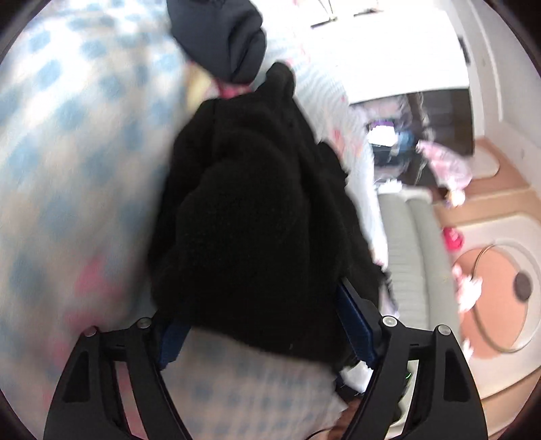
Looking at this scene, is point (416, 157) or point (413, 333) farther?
point (416, 157)

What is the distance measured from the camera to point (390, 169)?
1.727 m

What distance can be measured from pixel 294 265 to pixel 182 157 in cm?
8.2

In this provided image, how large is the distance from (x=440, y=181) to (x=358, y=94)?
3.262ft

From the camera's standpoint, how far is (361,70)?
1235 mm

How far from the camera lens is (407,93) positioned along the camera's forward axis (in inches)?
48.88

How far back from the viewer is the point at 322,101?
1.612 feet

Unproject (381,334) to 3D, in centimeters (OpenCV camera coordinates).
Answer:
(4.4, 4.2, 6.3)

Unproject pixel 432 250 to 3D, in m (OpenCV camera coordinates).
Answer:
(0.968, 0.146, 0.926)

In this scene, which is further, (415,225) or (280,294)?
(415,225)

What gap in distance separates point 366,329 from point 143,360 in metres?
0.081

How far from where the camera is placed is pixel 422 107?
1267 millimetres

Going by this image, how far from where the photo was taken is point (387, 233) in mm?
1087

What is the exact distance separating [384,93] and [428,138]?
64.1 cm

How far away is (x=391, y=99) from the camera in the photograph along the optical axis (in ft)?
4.401

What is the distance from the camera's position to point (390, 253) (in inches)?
39.62

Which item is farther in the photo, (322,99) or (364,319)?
(322,99)
